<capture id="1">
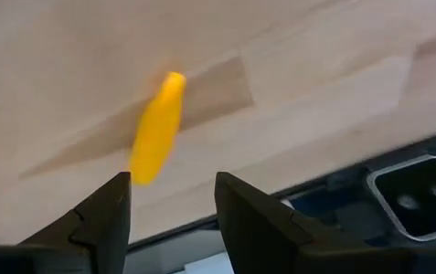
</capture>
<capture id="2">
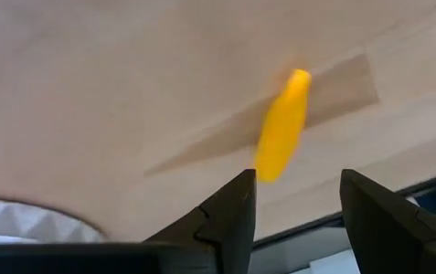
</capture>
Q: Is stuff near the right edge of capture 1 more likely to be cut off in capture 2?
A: yes
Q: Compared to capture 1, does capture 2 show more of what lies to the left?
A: yes
